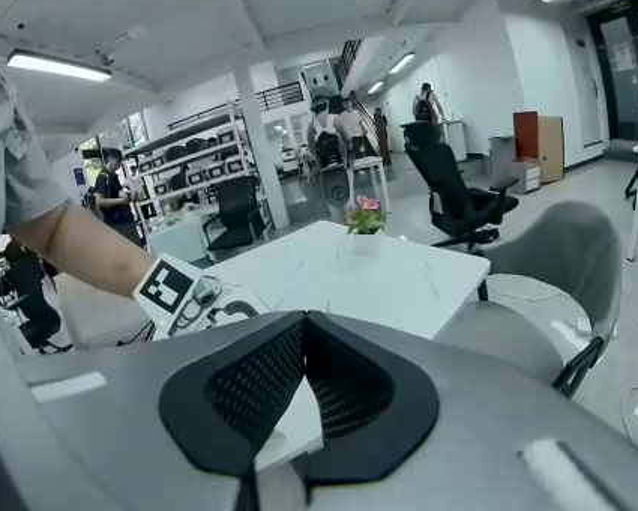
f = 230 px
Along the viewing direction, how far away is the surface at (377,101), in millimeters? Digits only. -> 4777
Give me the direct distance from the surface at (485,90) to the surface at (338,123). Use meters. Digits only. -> 2.66
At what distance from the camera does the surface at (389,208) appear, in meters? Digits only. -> 3.02
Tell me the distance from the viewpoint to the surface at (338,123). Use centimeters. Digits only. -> 217
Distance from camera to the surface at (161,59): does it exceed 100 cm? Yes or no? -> yes
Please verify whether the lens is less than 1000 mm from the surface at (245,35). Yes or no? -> no
